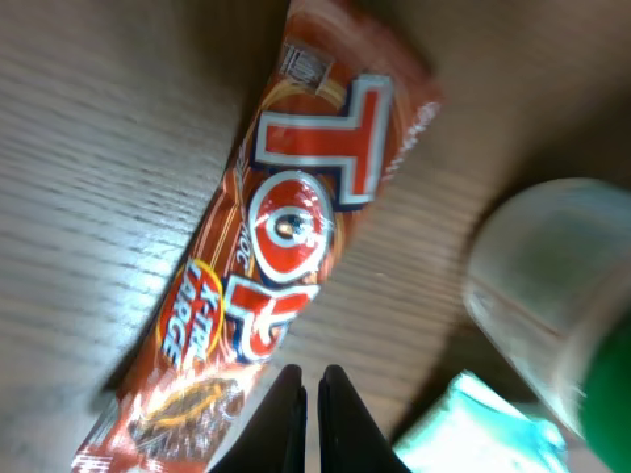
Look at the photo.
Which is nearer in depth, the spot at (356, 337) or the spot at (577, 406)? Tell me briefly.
The spot at (577, 406) sits closer.
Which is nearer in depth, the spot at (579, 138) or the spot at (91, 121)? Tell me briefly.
The spot at (91, 121) sits closer.
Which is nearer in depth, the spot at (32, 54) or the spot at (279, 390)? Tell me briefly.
The spot at (279, 390) sits closer.
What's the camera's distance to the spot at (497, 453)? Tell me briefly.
Its depth is about 16.6cm.
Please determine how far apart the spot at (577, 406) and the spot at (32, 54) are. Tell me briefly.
Roughly 16.3cm in a straight line.
